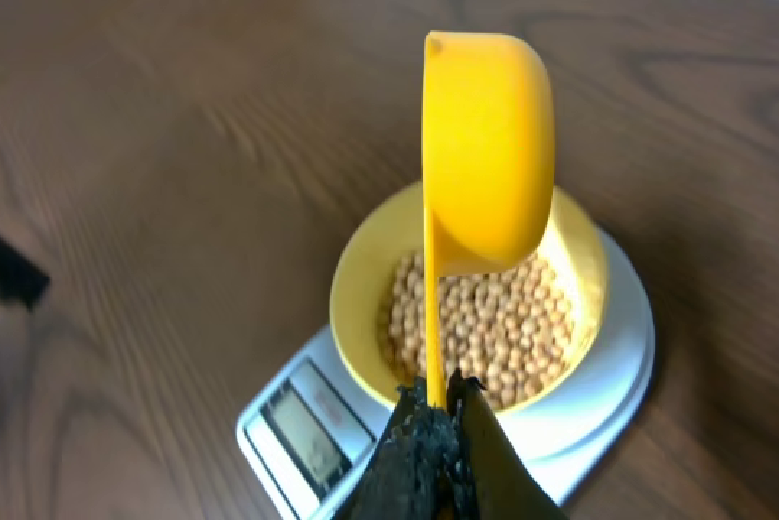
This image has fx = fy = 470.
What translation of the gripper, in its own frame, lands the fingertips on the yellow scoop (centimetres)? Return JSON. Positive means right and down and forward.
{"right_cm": 1.3, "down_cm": -6.0, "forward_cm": 3.6}
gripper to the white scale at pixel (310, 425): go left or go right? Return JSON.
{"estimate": "left"}
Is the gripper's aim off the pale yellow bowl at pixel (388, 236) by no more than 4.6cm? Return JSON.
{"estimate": true}
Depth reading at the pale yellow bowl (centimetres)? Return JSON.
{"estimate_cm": 23.6}
